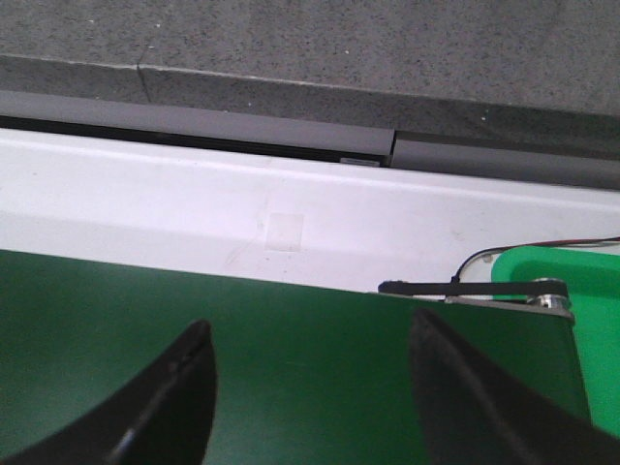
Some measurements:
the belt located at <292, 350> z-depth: 280 mm
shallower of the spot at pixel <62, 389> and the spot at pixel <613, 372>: The spot at pixel <62, 389>
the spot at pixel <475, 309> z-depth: 295 mm
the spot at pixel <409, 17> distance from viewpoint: 444 mm
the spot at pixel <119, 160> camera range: 458 mm
